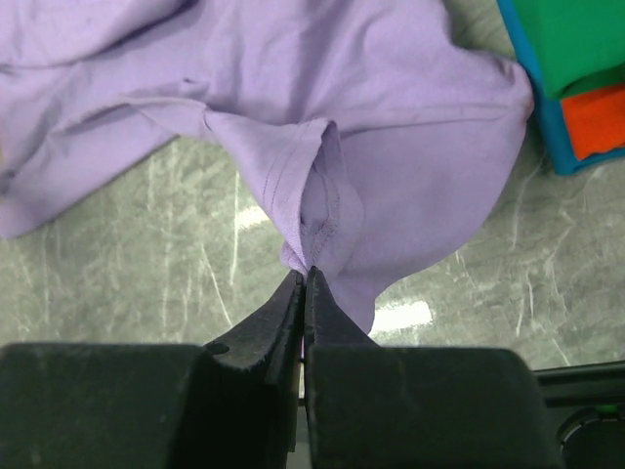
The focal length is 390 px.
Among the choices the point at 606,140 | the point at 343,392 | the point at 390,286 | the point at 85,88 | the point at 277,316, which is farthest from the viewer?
the point at 85,88

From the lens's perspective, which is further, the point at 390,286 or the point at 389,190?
the point at 390,286

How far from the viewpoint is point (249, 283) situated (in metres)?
0.333

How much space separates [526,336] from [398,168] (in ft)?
0.444

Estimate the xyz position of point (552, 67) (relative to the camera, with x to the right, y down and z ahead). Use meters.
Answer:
(0.101, -0.072, 0.166)

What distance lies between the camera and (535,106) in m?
0.223

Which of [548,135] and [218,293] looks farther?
[218,293]

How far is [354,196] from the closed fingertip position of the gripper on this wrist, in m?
0.068

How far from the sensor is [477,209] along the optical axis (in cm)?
22.2

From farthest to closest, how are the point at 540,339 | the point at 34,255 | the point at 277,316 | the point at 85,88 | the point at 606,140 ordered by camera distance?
the point at 34,255 → the point at 85,88 → the point at 540,339 → the point at 606,140 → the point at 277,316

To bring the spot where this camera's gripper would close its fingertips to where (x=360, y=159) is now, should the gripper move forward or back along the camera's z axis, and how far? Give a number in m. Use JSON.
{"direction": "forward", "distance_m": 0.100}

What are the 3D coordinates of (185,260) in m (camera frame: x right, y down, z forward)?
(-0.128, 0.027, 0.363)

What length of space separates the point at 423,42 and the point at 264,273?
0.686ft

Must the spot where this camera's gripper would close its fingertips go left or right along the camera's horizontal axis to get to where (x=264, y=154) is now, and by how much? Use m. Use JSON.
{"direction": "left", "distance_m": 0.023}

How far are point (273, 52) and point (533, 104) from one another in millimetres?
178

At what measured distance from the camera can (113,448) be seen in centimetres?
2.9

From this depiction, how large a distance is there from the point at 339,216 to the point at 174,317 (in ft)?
0.845

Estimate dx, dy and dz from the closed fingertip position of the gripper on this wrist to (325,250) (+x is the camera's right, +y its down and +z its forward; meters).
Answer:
(0.008, -0.010, 0.022)

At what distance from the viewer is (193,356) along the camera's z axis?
3.4 cm

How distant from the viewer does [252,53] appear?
290mm

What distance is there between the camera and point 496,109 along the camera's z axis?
0.226m

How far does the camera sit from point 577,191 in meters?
0.226

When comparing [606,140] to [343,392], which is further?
[606,140]

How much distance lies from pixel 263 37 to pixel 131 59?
172 mm

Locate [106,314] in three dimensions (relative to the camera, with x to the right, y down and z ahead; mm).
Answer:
(-235, 90, 418)

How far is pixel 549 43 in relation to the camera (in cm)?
16.5

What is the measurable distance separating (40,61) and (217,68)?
0.897 ft
